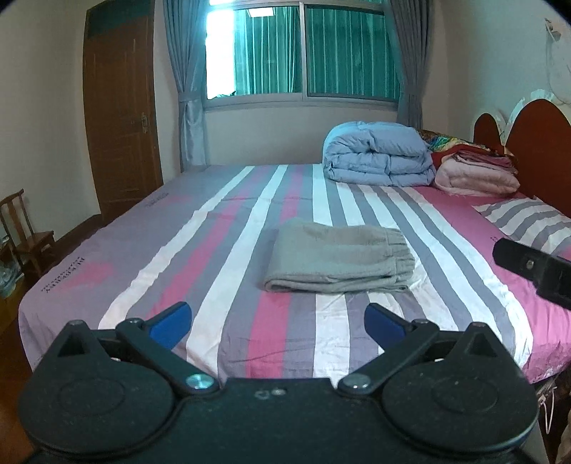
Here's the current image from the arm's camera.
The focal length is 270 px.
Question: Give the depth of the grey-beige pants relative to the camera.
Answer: Approximately 52.9 cm.

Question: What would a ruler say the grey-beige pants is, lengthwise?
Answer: Approximately 29.4 cm.

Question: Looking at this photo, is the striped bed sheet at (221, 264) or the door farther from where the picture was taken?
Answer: The door.

